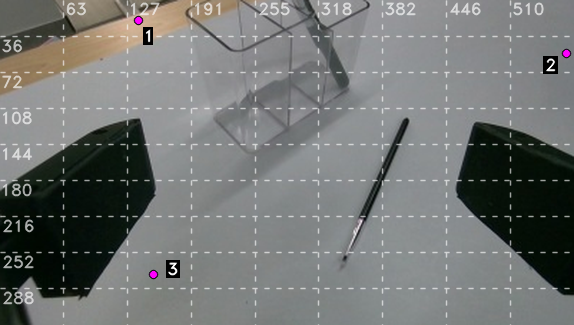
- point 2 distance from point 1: 519 millimeters
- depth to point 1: 410 millimeters
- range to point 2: 344 millimeters
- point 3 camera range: 204 millimeters
